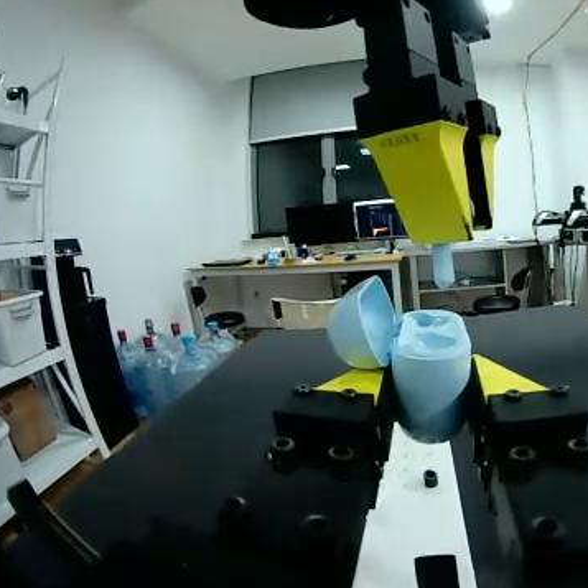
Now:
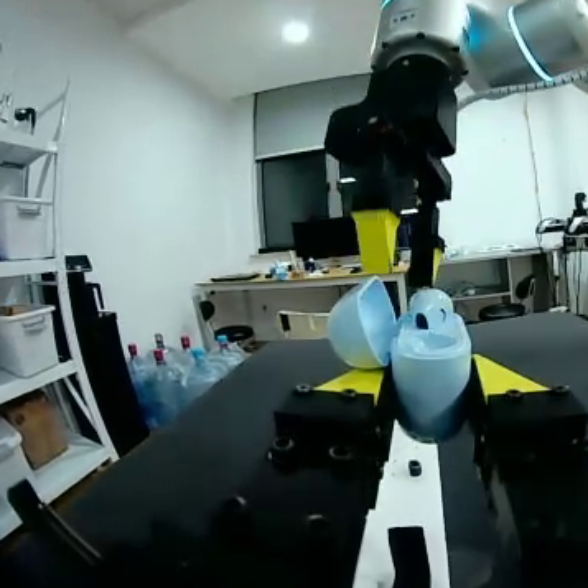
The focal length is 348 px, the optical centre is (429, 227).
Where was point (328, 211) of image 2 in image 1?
[323, 197]
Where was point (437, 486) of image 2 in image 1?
[453, 495]
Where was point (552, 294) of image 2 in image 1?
[547, 286]
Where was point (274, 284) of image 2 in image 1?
[266, 270]
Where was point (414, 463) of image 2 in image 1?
[429, 473]
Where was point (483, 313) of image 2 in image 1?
[477, 305]
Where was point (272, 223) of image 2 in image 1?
[265, 208]
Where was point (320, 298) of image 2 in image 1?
[313, 286]
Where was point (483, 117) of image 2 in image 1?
hidden
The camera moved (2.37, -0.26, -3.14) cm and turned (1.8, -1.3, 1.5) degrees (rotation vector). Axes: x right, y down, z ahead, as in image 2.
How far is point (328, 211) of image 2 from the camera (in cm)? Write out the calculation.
In image 1: (323, 197)
Lens distortion: small
With the camera's turn undone = (323, 197) rotated by (-1.8, 1.3, -1.5) degrees = (331, 211)
Parallax in x = 331 − 328 = 3 px, too small to triangulate
Depth ≈ 309.6 cm
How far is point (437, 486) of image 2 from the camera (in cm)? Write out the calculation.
In image 1: (453, 495)
Lens distortion: too large to triangulate
Depth ≈ 22.3 cm
